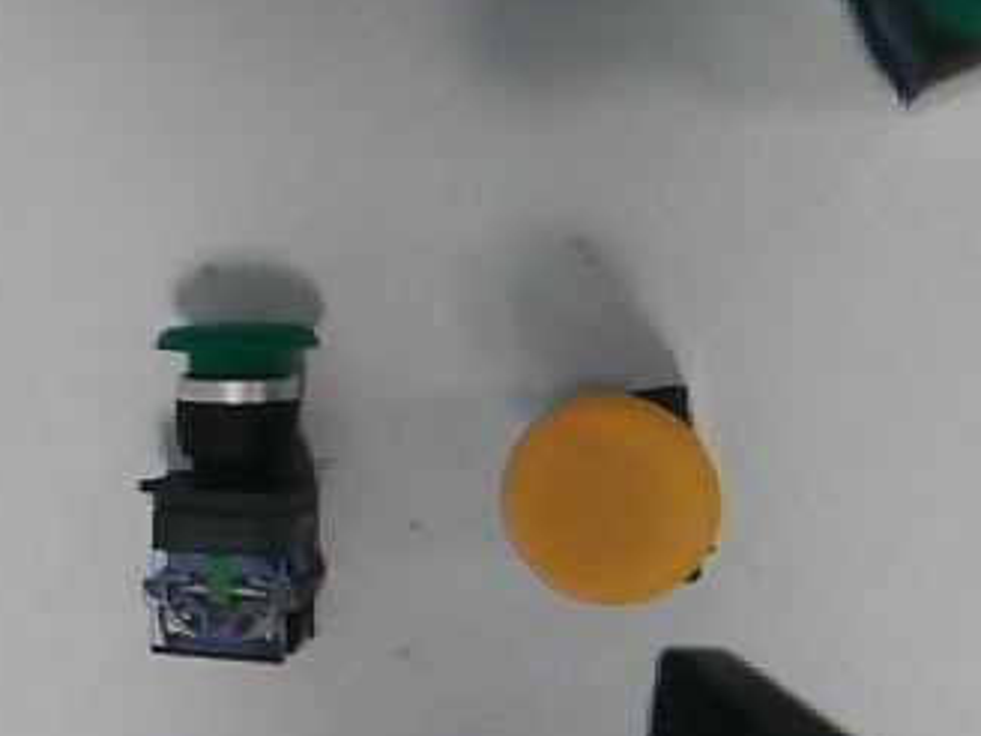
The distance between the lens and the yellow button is 259 mm.
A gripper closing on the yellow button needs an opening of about 37 mm.
